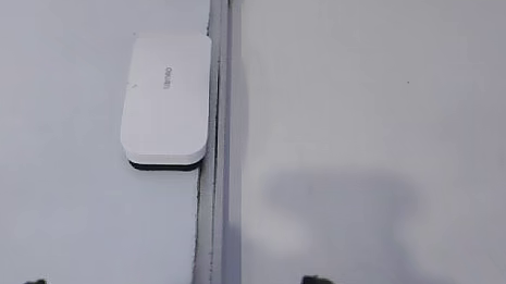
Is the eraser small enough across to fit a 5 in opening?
yes
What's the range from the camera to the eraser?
15.3 in
